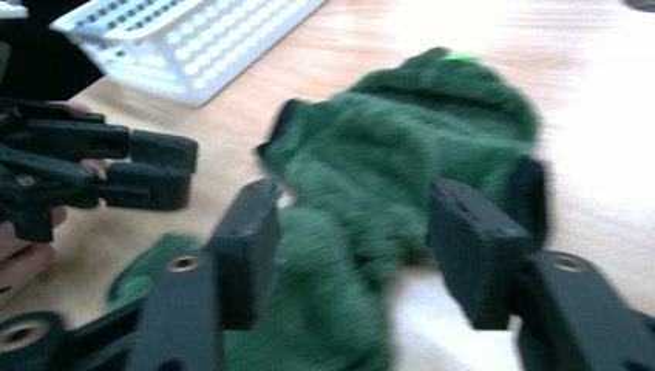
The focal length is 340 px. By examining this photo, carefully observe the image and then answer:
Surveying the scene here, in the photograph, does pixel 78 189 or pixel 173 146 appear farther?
pixel 173 146

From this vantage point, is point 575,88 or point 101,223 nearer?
point 575,88

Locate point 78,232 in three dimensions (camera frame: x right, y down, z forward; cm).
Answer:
(-19.2, 3.7, 25.7)

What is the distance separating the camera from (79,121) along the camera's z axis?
0.205m

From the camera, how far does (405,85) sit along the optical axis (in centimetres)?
22.9

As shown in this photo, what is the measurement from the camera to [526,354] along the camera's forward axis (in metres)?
0.067

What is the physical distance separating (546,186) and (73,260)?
298mm

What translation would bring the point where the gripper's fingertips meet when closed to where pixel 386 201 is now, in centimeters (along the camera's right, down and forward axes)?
(2.2, 0.2, 6.3)

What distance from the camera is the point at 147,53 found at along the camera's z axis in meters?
0.296

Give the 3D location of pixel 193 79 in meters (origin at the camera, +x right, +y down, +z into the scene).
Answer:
(-0.125, -0.099, 0.316)

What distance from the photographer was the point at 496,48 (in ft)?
0.902

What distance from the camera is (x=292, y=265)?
148mm

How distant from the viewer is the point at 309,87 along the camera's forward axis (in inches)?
12.16

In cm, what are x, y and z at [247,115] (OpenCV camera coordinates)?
(-7.2, -6.3, 30.5)

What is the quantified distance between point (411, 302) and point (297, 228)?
66mm

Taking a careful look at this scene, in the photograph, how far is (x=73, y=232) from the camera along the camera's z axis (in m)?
0.259

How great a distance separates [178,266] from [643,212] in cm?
20.6

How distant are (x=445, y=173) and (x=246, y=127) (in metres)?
0.183

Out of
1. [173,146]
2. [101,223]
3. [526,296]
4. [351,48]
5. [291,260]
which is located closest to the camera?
[526,296]

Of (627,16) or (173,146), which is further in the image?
(627,16)

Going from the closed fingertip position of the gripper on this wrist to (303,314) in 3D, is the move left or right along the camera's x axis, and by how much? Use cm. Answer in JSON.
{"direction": "left", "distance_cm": 1.9}

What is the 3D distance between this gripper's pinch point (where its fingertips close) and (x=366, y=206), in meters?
0.063

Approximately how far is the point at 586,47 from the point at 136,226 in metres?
0.359

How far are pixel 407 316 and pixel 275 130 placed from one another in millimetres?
148

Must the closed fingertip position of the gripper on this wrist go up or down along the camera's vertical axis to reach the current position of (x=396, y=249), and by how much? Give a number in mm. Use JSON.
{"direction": "down", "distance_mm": 25}

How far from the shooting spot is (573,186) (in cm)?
17.9

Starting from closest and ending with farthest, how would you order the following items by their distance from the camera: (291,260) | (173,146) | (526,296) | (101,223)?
(526,296) → (291,260) → (173,146) → (101,223)
